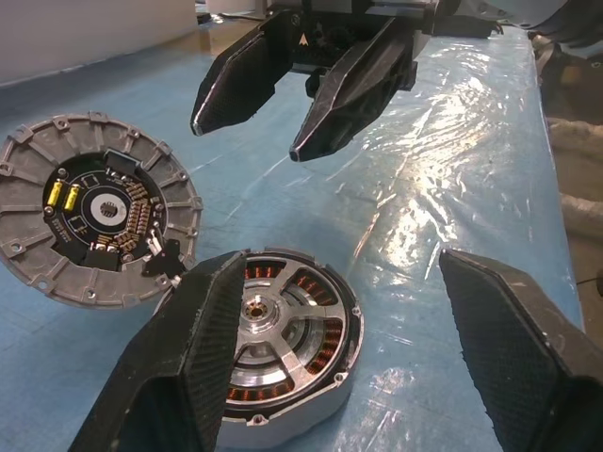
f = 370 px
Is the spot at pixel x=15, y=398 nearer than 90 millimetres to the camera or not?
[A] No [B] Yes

[A] No

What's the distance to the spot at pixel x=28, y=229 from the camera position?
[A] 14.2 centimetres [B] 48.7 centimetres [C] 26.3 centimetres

[A] 14.2 centimetres

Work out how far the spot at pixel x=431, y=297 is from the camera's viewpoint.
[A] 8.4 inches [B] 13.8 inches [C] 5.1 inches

[A] 8.4 inches

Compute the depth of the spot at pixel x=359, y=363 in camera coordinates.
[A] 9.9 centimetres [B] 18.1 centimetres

[B] 18.1 centimetres

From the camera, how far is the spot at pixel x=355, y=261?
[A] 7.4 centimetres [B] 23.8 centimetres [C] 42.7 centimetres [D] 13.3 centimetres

[B] 23.8 centimetres

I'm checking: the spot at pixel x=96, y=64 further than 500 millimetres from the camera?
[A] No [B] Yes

[B] Yes

